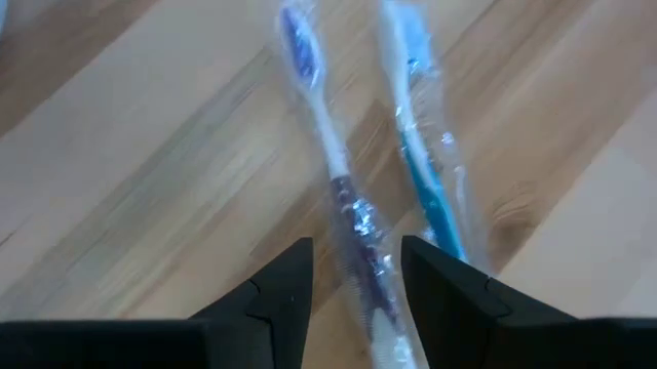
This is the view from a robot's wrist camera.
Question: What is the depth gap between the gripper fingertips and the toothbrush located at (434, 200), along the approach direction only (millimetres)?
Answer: 22

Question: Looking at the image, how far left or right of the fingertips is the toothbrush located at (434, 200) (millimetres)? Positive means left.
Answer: -30

